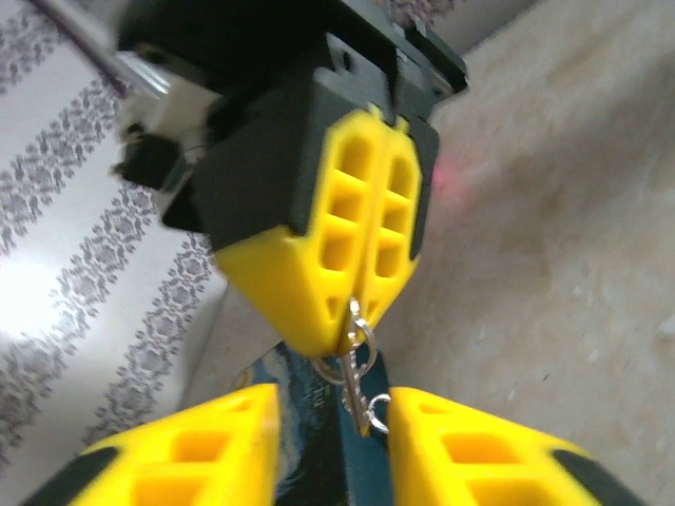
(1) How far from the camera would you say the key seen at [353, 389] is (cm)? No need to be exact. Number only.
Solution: 11
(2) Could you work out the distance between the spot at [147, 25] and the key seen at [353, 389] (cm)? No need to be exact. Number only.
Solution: 11
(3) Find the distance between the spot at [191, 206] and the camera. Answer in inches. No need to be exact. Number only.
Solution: 7
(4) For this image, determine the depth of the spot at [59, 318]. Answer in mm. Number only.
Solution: 567
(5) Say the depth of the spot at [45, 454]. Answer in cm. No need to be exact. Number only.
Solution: 51
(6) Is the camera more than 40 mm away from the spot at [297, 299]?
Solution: Yep
